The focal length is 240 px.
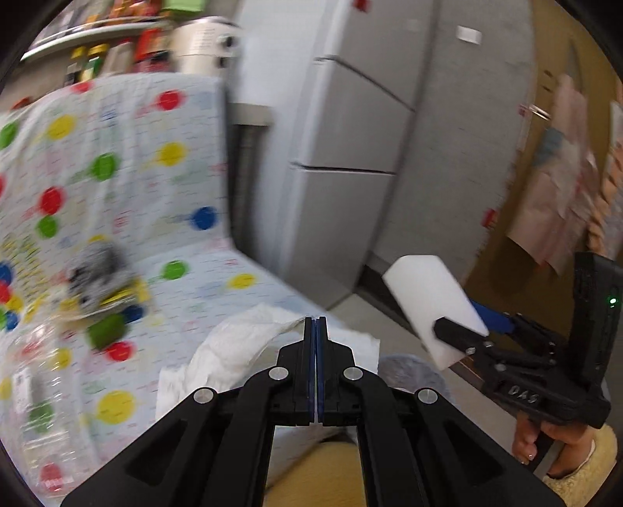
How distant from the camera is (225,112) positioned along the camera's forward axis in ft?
1.187

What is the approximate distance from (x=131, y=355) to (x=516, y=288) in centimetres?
109.0

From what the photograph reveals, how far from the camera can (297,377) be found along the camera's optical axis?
3.15 inches

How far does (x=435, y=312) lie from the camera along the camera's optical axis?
17.6 centimetres

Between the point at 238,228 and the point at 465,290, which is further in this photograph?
the point at 465,290

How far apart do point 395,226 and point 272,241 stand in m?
0.611

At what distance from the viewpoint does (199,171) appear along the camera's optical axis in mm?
366

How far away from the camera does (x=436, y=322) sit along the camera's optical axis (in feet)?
0.539

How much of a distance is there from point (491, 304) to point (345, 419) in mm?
983

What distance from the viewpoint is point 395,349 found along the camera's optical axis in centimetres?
93.7

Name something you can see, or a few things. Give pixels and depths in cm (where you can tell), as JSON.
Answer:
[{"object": "block", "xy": [432, 304], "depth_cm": 17.9}, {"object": "clear plastic bottle", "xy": [37, 394]}, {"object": "crumpled white tissue", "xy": [234, 351]}]

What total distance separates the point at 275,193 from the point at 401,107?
534 mm

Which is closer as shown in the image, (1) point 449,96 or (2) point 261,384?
(2) point 261,384

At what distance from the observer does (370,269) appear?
3.857ft

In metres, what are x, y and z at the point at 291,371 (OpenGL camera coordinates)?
(-0.009, -0.039, -0.083)

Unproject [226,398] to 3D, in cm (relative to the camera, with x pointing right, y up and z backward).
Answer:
(-3.0, -4.5, -6.9)

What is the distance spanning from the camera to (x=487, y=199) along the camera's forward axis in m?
0.719

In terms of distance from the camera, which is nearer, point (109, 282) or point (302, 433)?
point (302, 433)
